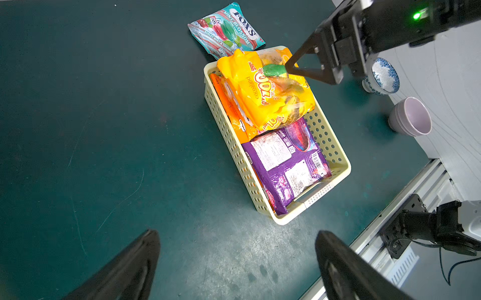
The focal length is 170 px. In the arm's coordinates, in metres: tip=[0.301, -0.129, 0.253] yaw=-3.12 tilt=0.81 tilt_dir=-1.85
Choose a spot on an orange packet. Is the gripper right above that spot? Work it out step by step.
Orange packet: at (228, 104)
Going straight down, the gripper lands at: (199, 212)
Offset right in the image ≈ 0.033 m
Offset up in the image ≈ 0.174 m
Image right, in the arm's axes = (cos(yaw), sin(yaw)) = (cos(-3.12), sin(-3.12)) = (-1.000, -0.022)
Image up, in the arm's axes = (-sin(yaw), cos(yaw)) = (0.022, -1.000)
Move = offset right · image right + offset up · image up = 0.033 · (-1.000, -0.022) + 0.174 · (0.022, -1.000) = (-0.029, -0.175) m
New position = tip + move = (0.301, -0.129) + (-0.029, -0.175) = (0.272, -0.304) m
Distance to move = √((-0.029)² + (-0.175)²) = 0.177 m
Lined up (within 0.02 m)? 0.177 ≥ 0.02, so no
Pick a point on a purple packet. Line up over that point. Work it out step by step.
Purple packet: at (286, 160)
Going straight down, the gripper lands at: (199, 212)
Offset right in the image ≈ 0.145 m
Offset up in the image ≈ 0.085 m
Image right, in the arm's axes = (cos(yaw), sin(yaw)) = (cos(-3.12), sin(-3.12)) = (-1.000, -0.022)
Image up, in the arm's axes = (-sin(yaw), cos(yaw)) = (0.022, -1.000)
Move = offset right · image right + offset up · image up = 0.145 · (-1.000, -0.022) + 0.085 · (0.022, -1.000) = (-0.143, -0.088) m
New position = tip + move = (0.301, -0.129) + (-0.143, -0.088) = (0.158, -0.217) m
Distance to move = √((-0.143)² + (-0.088)²) = 0.168 m
Lined up before moving (within 0.02 m)? 0.168 ≥ 0.02, so no
